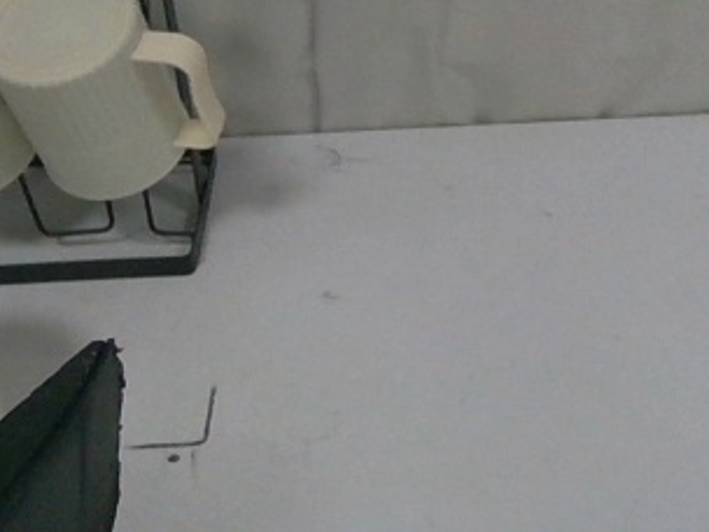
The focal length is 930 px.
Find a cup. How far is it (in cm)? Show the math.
Location: (73, 57)
Endpoints: (17, 121), (165, 33)
Apparent span = sqrt((165 - 17)^2 + (121 - 33)^2) = 172 px
Real span ≈ 8.3 cm
Distance from the camera = focal length * real span / apparent span = 930 * 8.3 / 172 = 44.9 cm
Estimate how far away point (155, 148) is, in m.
0.478
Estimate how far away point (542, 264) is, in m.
0.527
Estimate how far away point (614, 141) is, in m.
0.641
